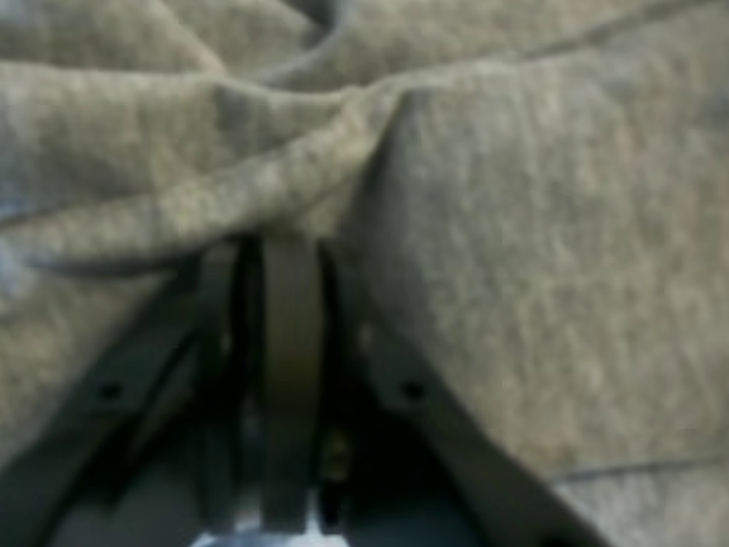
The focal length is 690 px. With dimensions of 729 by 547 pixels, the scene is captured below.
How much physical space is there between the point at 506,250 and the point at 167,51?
0.212 feet

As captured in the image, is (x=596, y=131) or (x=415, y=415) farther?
(x=596, y=131)

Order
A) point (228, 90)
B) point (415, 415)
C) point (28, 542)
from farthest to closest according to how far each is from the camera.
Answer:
1. point (228, 90)
2. point (415, 415)
3. point (28, 542)

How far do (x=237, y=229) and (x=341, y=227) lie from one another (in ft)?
0.06

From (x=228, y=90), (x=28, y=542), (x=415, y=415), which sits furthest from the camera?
(x=228, y=90)

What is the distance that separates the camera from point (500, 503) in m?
0.07

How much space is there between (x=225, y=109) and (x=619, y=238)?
0.07 m

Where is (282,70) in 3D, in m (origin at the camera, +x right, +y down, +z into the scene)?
(-0.014, -0.034, 0.118)

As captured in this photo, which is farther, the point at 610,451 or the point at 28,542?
the point at 610,451

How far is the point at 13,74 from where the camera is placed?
4.09 inches

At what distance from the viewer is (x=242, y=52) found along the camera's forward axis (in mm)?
120

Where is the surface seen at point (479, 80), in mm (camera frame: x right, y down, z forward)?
(18, -31, 118)

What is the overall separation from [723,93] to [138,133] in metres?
0.10

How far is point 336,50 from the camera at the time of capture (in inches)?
4.68

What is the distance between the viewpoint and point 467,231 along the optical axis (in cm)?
11.5

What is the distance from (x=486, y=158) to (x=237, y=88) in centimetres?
4.2

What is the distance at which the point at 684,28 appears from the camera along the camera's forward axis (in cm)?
12.5

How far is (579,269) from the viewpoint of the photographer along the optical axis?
0.12 metres

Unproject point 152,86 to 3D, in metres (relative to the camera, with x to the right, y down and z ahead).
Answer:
(-0.034, -0.030, 0.108)

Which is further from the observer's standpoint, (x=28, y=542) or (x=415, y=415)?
(x=415, y=415)

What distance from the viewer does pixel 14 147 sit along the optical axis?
103 mm

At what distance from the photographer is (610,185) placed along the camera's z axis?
0.12 meters

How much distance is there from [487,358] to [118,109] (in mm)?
71
